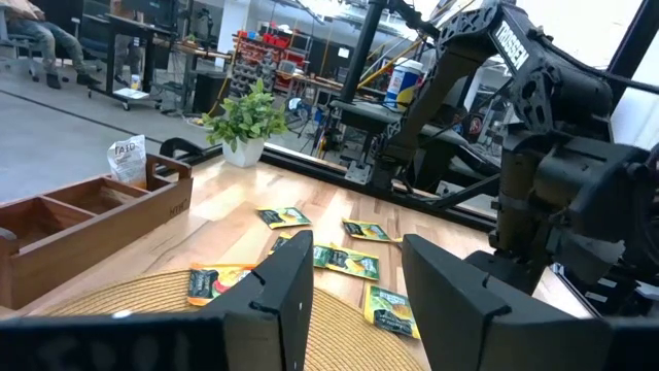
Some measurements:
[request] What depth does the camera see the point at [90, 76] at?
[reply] 3.702 metres.
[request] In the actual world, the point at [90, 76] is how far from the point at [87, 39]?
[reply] 0.386 metres.
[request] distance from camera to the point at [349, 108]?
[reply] 1.155 metres.
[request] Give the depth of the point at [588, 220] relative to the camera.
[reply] 0.256 metres.
